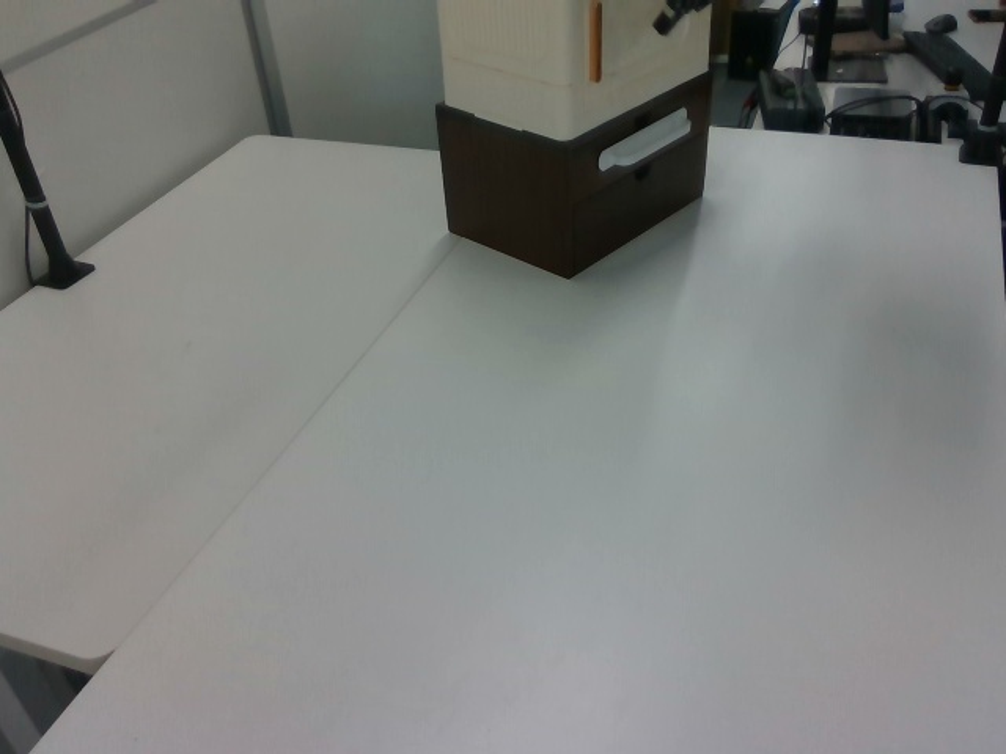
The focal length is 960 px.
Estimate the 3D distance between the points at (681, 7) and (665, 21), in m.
0.028
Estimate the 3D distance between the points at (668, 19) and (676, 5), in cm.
3.4
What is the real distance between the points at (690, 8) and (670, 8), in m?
0.028
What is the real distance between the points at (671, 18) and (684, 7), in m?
0.022
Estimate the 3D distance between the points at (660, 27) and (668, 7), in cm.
2.7
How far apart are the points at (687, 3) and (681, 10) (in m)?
0.011
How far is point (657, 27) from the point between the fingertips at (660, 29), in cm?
0.8
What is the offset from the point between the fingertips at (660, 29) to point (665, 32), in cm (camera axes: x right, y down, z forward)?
0.5, 0.7, -0.8
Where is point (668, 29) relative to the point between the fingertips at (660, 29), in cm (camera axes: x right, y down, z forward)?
0.9, 0.2, -0.7
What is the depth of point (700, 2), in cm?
125.4
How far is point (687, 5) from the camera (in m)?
1.246
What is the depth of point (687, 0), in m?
1.228
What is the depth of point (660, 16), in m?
1.256
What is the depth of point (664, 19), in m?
1.254
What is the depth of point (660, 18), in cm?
125.6
